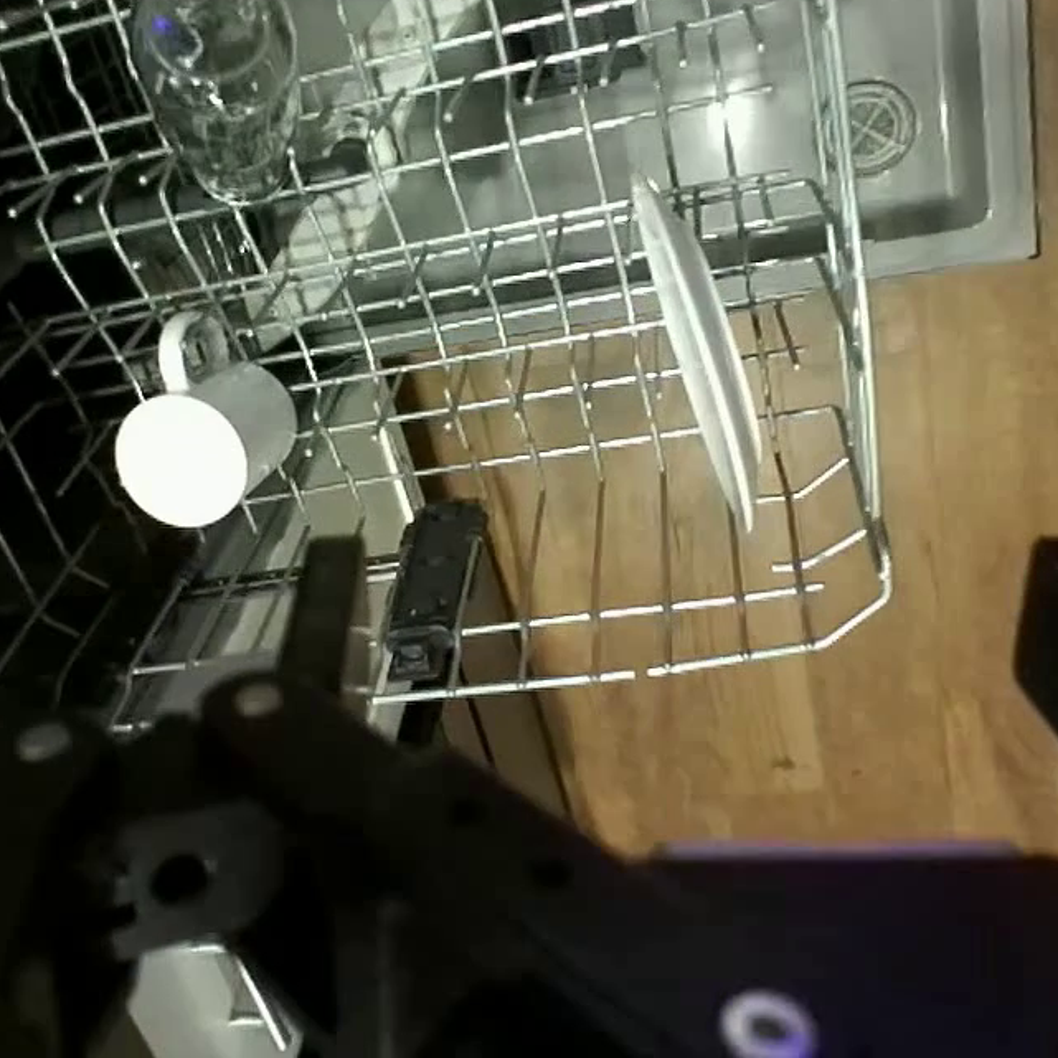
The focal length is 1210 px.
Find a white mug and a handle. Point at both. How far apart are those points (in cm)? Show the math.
White mug: pixel (208, 433), depth ≈ 69.9 cm
Handle: pixel (185, 321), depth ≈ 72.1 cm
Gap in the image plane ≈ 7.0 cm
Depth gap = 72.1 - 69.9 = 2.2 cm
Total distance = sqrt(gap in the image plane^2 + depth gap^2) = sqrt(7.0^2 + 2.2^2) = 7.3 cm
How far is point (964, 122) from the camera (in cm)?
102.0
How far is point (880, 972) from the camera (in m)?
0.085
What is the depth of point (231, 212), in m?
0.711
